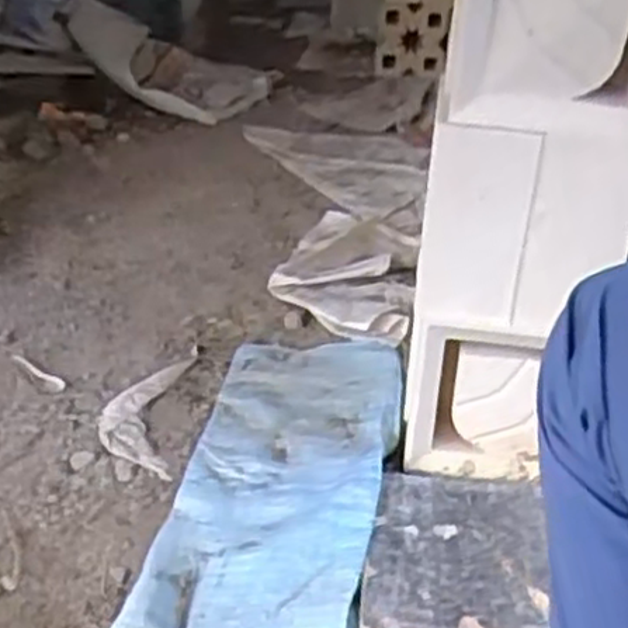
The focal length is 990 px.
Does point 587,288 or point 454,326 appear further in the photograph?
point 454,326

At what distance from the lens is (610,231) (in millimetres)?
1039

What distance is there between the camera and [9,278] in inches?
62.06

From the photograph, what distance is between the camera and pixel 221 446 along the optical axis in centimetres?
118.2

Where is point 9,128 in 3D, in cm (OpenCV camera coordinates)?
(-62.1, -37.5, 207.5)

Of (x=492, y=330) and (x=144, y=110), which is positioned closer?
(x=492, y=330)

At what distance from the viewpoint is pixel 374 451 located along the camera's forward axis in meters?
1.14

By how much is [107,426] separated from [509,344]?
49.5cm

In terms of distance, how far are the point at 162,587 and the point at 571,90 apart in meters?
0.64

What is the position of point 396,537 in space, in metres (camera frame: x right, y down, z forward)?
(0.087, 0.235, 1.023)

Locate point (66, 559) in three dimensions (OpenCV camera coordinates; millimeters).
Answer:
(-255, 253, 1006)

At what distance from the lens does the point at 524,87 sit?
0.99m

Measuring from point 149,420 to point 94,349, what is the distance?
8.18 inches

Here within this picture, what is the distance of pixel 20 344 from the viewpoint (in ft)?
4.51

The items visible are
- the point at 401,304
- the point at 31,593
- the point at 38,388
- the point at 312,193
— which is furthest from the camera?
the point at 312,193

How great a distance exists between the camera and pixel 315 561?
3.251ft

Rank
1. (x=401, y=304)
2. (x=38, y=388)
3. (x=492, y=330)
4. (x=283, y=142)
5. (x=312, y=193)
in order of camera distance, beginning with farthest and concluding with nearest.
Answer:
(x=283, y=142) → (x=312, y=193) → (x=401, y=304) → (x=38, y=388) → (x=492, y=330)

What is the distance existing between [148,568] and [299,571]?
0.15 m

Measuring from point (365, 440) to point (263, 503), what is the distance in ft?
0.58

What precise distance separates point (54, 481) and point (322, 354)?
447 millimetres

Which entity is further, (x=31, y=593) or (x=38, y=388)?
(x=38, y=388)

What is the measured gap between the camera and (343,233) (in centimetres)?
185.0

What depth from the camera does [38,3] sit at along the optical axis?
8.316 feet
